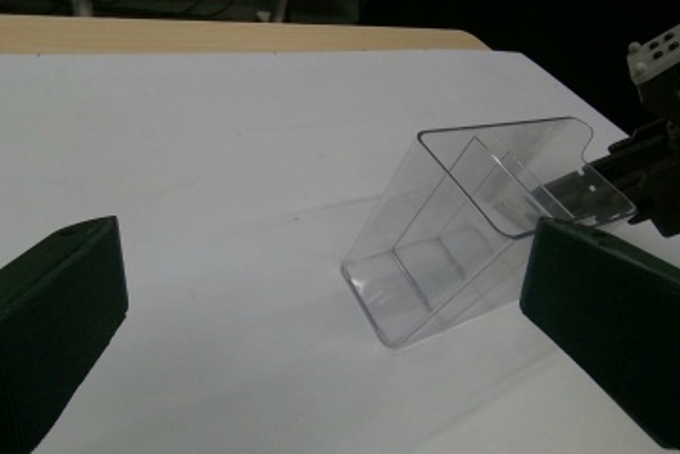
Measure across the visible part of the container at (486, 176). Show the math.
True size: about 15.2 cm
Opposite edges: (347, 282), (582, 153)
Size in pixels = sqrt((582 - 347)^2 + (282 - 153)^2) = 268 px
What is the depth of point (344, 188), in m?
0.298
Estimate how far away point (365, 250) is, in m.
0.230
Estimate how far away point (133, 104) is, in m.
0.297
